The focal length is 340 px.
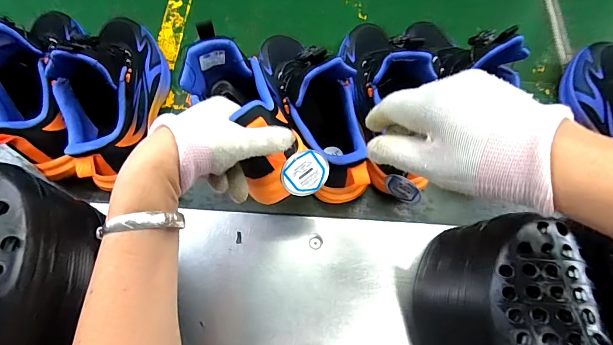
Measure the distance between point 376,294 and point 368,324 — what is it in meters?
0.03

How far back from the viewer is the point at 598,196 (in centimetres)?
16.2

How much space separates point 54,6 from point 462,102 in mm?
704

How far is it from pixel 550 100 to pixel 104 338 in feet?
2.10

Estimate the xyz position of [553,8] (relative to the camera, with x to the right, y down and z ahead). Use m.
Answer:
(0.435, -0.289, 0.606)

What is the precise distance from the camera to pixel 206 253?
1.341 ft

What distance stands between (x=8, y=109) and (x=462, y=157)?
0.51 m

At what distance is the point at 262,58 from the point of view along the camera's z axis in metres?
0.48

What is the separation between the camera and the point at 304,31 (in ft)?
1.86

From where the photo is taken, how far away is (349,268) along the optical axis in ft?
1.33

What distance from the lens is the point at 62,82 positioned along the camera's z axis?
39.8 cm

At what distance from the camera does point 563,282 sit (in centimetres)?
26.0

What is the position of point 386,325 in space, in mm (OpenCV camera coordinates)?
(90, 172, 386)

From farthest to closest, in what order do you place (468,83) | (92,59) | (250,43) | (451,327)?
(250,43)
(92,59)
(451,327)
(468,83)

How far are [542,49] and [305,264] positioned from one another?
1.746 feet

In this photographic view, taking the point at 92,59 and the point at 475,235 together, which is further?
the point at 92,59

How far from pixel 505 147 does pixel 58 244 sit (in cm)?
30.1

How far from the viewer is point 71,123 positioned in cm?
39.9

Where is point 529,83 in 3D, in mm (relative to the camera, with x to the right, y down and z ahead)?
(356, -142, 548)

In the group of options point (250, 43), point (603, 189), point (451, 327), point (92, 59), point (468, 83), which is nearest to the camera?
point (603, 189)

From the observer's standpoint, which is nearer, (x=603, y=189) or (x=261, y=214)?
(x=603, y=189)

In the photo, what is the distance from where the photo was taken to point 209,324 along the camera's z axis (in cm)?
38.6

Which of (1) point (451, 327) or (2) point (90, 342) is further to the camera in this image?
(1) point (451, 327)
